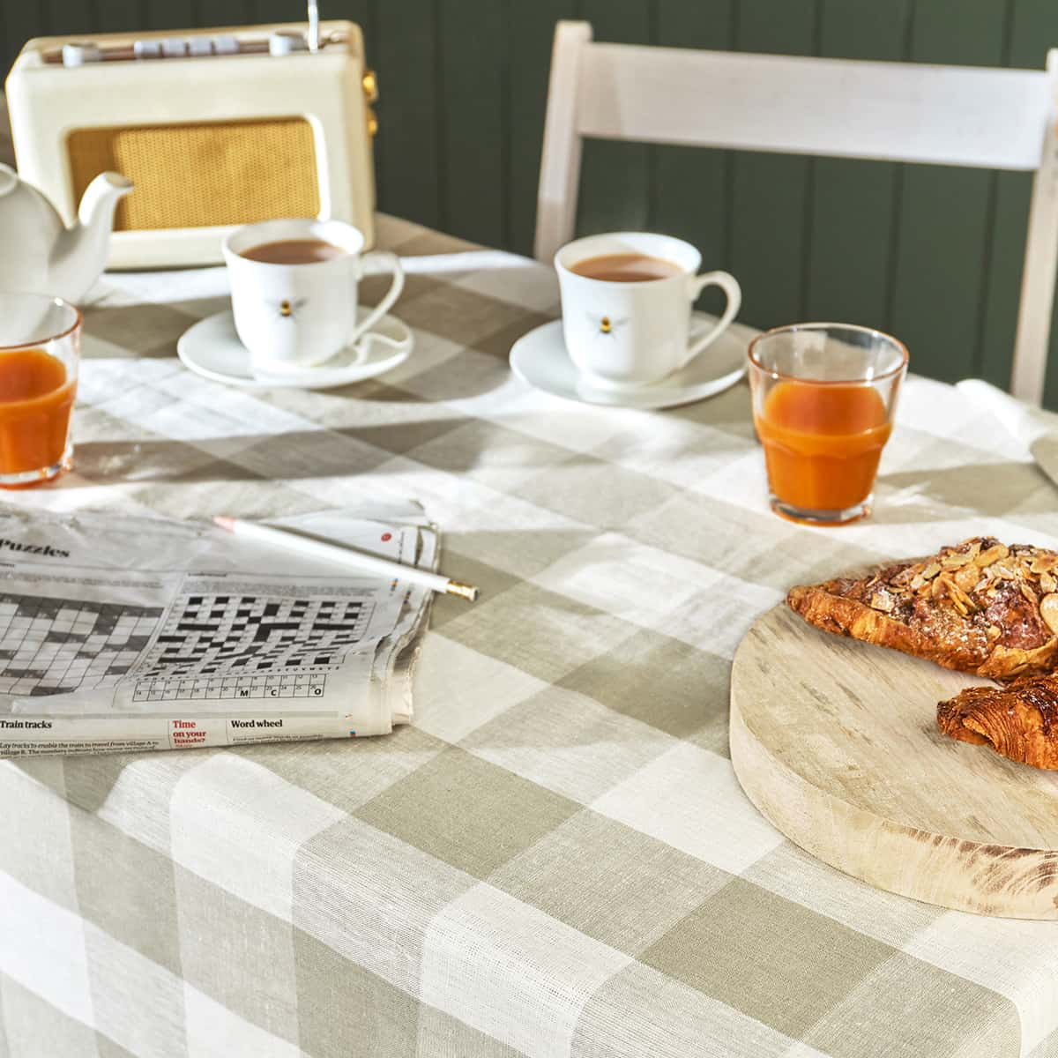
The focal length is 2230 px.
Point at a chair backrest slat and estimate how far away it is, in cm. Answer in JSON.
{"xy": [815, 107], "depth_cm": 162.3}
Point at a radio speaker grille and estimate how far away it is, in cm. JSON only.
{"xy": [202, 170], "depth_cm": 158.4}
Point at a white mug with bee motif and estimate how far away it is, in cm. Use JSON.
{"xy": [635, 306], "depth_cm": 136.8}
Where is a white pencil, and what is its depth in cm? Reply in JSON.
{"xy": [344, 555], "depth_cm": 120.4}
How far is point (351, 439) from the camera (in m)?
1.362
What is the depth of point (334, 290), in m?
1.405
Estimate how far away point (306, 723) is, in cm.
108.4
